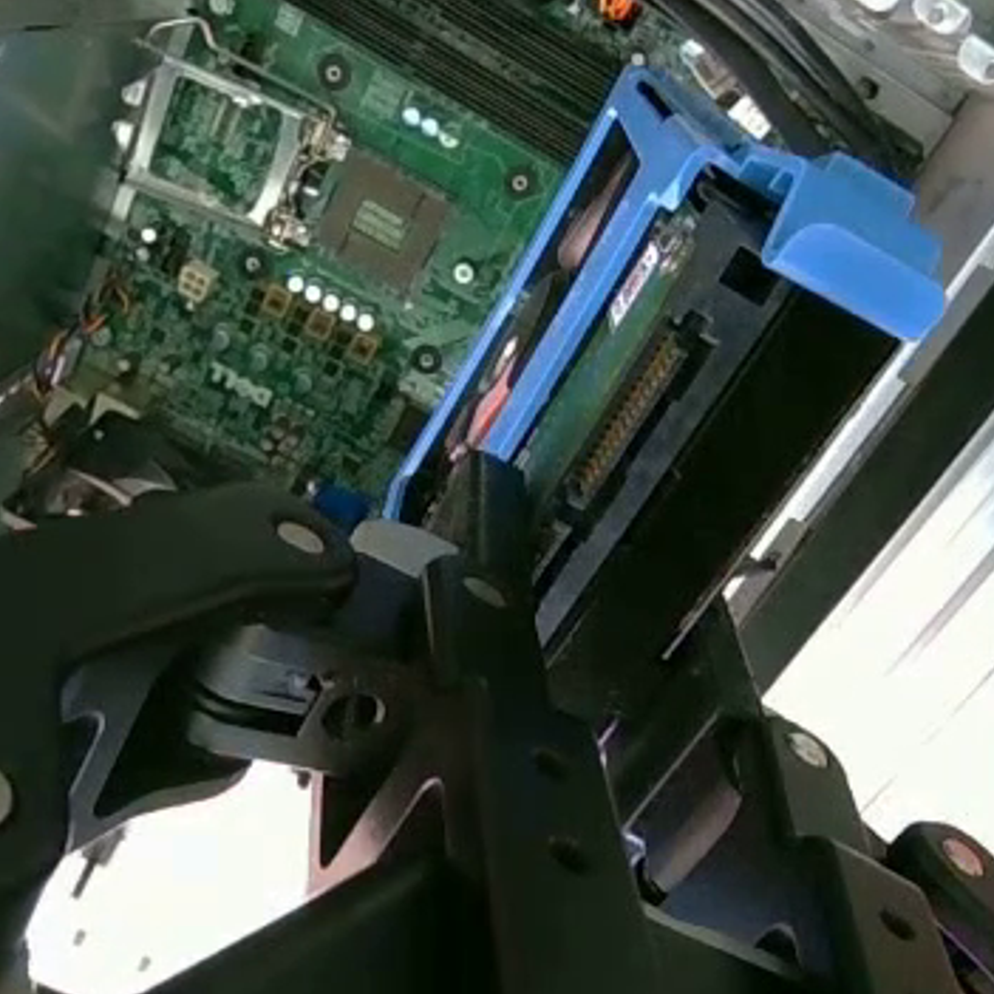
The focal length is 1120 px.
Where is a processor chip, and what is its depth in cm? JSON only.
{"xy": [386, 222], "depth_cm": 41.3}
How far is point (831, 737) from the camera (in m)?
0.533
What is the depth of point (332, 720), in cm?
11.2
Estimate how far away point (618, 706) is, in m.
0.144
